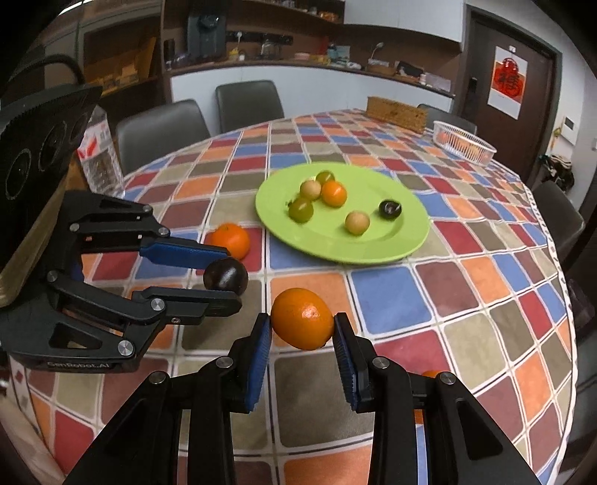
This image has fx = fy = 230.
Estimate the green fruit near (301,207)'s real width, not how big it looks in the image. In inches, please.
1.1 inches
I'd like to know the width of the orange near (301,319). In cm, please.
3.4 centimetres
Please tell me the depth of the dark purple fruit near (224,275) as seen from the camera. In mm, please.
128 millimetres
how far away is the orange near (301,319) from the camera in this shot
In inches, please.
4.2 inches
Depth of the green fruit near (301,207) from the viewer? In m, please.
0.250 metres
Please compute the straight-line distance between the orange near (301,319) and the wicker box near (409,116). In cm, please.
94.7 centimetres
